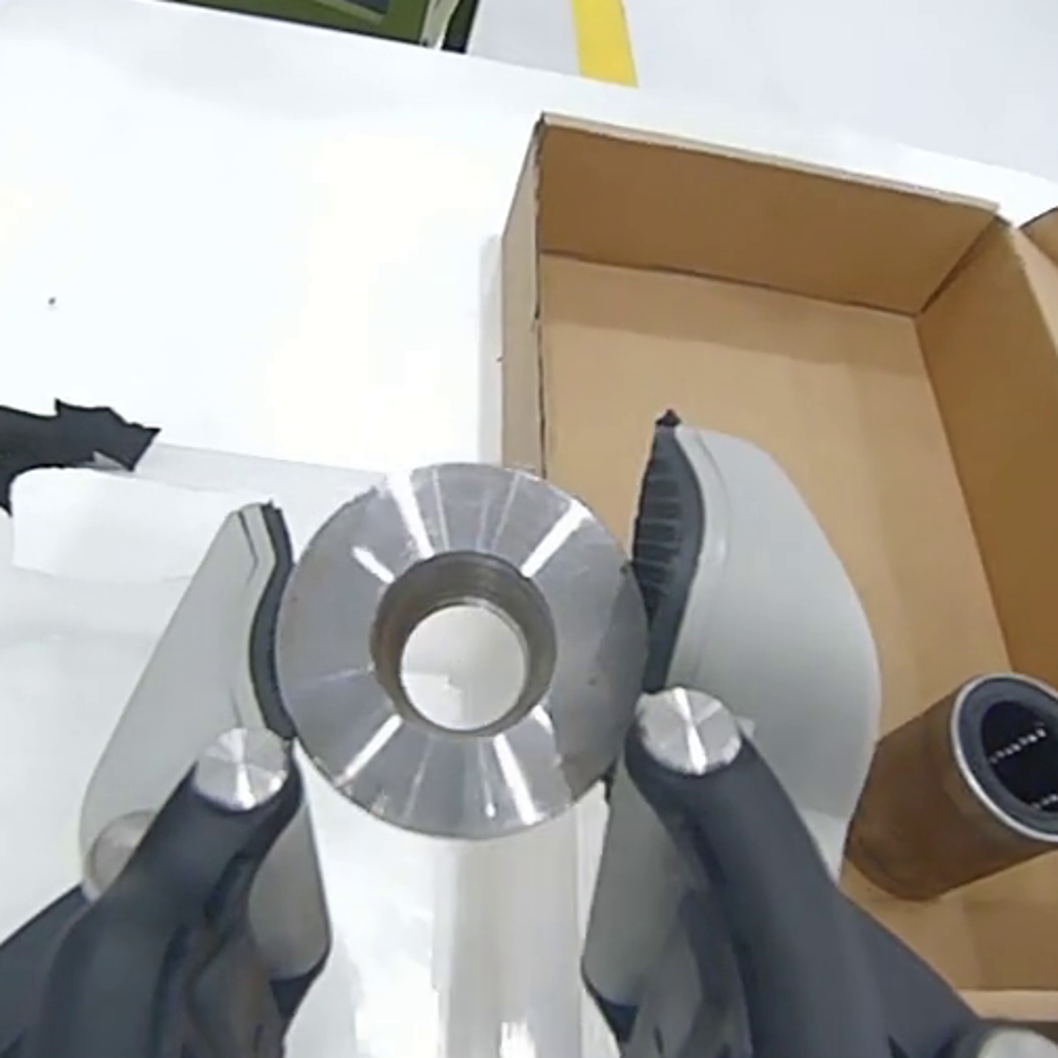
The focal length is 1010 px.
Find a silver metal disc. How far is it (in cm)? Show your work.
Location: (456, 532)
Opposite edges: (401, 825), (519, 470)
Size in pixels = sqrt((519 - 401)^2 + (825 - 470)^2) = 374 px
True size ≈ 4.2 cm
Depth = focal length * true size / size in pixels = 1010 * 4.2 / 374 = 11.3 cm
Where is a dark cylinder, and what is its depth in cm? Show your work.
Location: (960, 809)
Opposite edges: (936, 702), (1000, 868)
Size in pixels = sqrt((1000 - 936)^2 + (868 - 702)^2) = 178 px
True size ≈ 5.1 cm
Depth = focal length * true size / size in pixels = 1010 * 5.1 / 178 = 28.9 cm
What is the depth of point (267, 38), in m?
0.49
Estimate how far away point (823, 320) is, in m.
0.47
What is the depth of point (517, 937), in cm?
28.1
